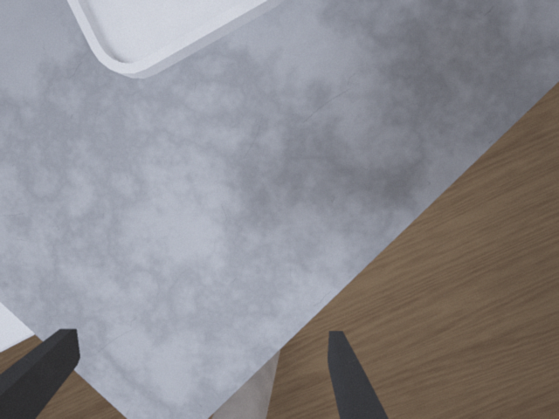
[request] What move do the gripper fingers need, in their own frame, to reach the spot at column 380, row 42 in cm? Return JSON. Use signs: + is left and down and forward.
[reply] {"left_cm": -8.4, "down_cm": -11.3, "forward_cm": 12.3}
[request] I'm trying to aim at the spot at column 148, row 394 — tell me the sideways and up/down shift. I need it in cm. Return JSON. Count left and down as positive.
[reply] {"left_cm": 7.1, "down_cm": 12.8}
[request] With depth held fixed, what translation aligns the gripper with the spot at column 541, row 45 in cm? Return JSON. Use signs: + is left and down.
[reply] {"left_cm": -17.1, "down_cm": -10.8}
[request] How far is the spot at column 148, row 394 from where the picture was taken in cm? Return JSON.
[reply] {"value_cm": 24.8}
